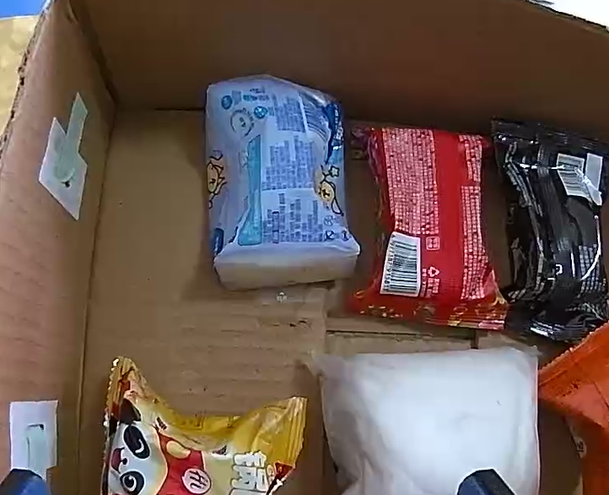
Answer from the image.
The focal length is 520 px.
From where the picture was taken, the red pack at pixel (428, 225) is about 23.6 centimetres away.
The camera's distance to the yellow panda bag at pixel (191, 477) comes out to 17.4 centimetres.
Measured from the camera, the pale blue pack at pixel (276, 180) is 21.0 centimetres away.
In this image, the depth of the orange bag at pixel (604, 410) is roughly 20.0 centimetres.
